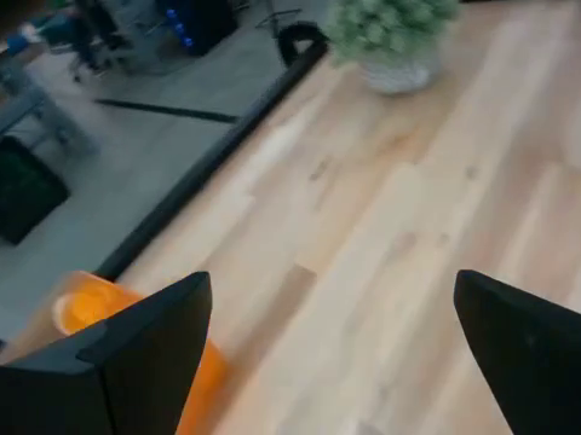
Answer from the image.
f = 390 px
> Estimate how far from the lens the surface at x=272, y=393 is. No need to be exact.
30 cm
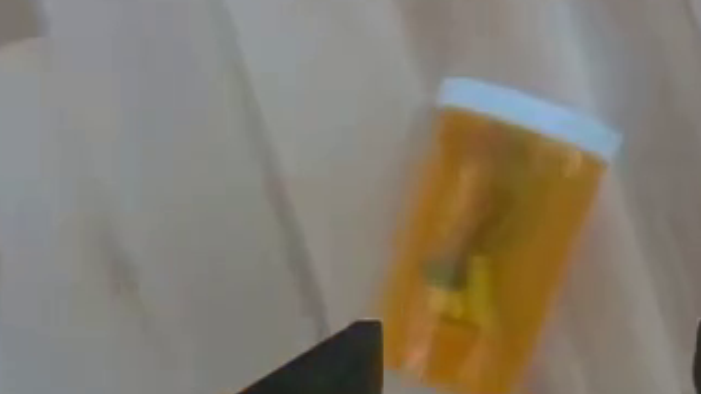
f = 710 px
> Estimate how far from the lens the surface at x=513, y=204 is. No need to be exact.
17 cm
